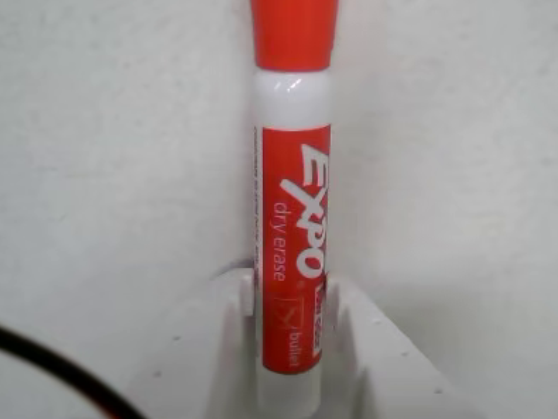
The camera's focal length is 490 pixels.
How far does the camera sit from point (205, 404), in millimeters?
Somewhere near 87 millimeters.
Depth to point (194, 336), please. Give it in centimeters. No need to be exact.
The camera is 11 centimeters from point (194, 336).
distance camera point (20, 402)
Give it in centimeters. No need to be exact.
Close to 18 centimeters.
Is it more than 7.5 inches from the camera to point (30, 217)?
nope
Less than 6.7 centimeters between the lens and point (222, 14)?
nope
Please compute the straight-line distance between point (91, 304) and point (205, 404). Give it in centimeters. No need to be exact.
Estimated: 8 centimeters.
